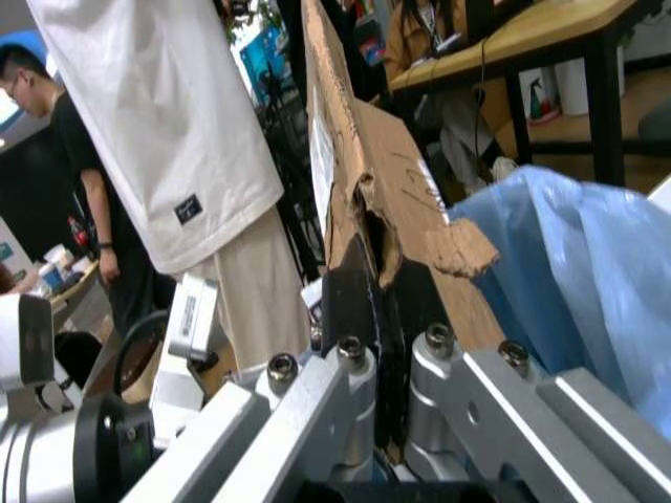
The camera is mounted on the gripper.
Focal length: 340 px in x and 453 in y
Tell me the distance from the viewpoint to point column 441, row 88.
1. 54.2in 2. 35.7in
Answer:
1. 54.2in
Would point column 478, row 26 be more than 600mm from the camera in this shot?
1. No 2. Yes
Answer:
2. Yes
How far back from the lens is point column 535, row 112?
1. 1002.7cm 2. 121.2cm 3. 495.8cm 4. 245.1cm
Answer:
4. 245.1cm
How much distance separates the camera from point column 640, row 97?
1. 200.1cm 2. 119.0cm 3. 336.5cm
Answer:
1. 200.1cm
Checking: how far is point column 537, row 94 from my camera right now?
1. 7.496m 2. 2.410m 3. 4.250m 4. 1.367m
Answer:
2. 2.410m
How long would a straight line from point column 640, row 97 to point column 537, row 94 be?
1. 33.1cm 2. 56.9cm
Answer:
2. 56.9cm
